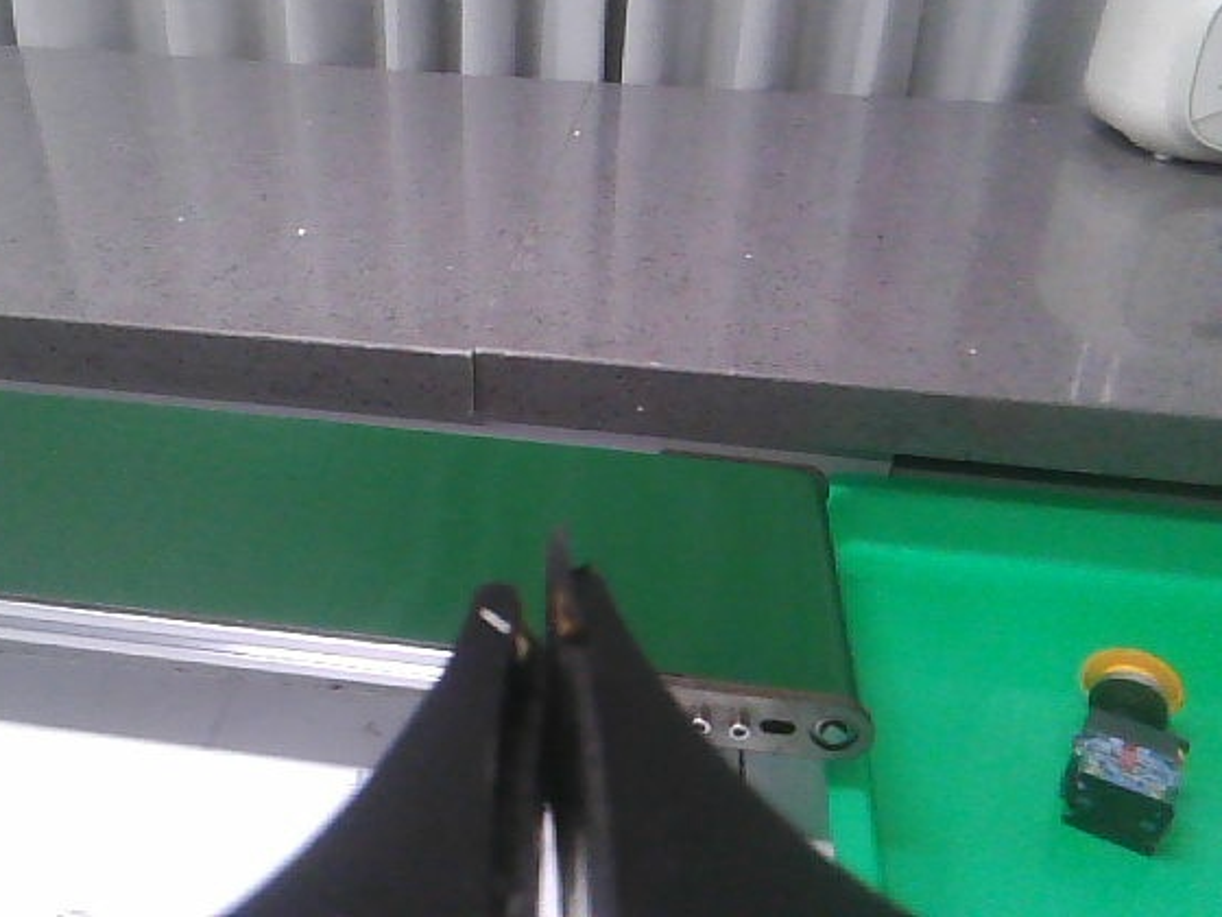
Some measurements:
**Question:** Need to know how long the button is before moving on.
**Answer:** 8.3 cm.

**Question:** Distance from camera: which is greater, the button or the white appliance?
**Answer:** The white appliance.

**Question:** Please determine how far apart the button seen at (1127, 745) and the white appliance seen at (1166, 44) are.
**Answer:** 65.5 cm.

